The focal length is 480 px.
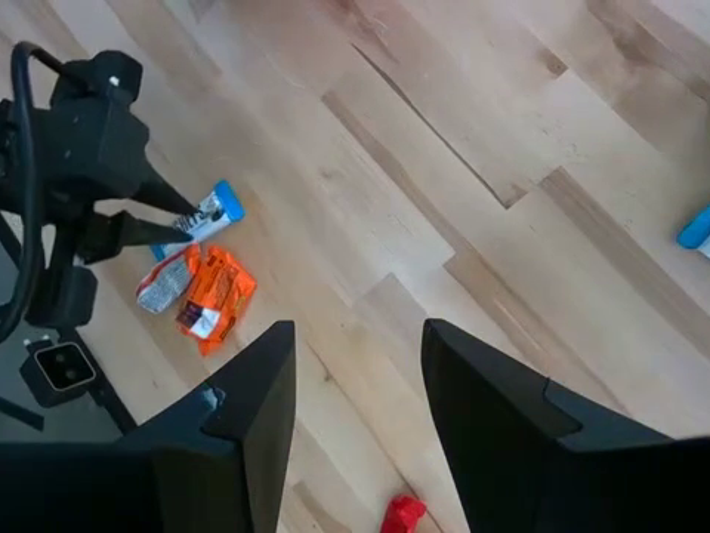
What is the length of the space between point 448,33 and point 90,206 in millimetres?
264

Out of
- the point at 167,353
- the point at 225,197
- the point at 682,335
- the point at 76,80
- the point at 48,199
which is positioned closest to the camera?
the point at 48,199

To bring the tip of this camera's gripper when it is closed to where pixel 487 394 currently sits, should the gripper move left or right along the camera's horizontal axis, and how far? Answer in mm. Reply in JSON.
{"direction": "right", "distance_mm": 17}

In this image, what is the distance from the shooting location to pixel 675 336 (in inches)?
12.04

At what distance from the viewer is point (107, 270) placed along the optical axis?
433mm

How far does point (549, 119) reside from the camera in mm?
320

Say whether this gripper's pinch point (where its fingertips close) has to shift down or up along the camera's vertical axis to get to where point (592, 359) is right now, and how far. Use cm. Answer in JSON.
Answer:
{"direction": "down", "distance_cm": 4.2}

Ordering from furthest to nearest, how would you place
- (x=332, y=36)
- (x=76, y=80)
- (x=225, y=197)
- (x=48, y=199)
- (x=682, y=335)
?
(x=225, y=197)
(x=332, y=36)
(x=682, y=335)
(x=76, y=80)
(x=48, y=199)

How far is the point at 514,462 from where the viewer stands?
0.070 meters

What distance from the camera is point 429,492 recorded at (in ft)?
1.170

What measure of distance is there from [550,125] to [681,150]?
0.247ft

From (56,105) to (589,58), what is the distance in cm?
32.1

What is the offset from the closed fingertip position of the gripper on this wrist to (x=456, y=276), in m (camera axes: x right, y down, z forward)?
(0.067, -0.011, 0.233)

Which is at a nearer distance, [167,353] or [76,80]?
[76,80]

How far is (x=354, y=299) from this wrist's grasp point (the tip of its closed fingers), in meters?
0.256

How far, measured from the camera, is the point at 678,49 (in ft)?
0.976

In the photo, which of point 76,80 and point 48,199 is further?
point 76,80

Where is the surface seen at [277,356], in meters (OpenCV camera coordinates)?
(-0.014, 0.016, 0.083)

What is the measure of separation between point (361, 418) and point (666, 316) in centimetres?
21.5

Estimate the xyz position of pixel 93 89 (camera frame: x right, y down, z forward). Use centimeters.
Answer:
(-16.1, -10.9, 28.3)

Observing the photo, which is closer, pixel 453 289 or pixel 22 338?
pixel 453 289

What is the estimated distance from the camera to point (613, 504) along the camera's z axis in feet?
0.169

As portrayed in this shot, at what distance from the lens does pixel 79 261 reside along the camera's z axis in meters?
0.313

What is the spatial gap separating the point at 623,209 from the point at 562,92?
3.31 inches

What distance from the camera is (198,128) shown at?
39.7 cm

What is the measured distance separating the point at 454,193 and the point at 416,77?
87 mm

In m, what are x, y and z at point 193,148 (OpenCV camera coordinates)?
(-0.138, -0.100, 0.400)
